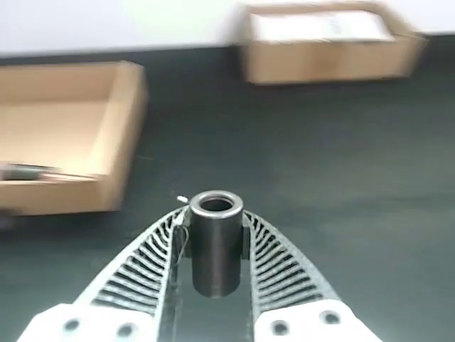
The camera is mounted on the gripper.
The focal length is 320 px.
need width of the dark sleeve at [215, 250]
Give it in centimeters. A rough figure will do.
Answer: 2 cm
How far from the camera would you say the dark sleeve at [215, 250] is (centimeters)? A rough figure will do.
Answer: 12 cm
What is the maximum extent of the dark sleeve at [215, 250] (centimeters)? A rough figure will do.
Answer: 4 cm
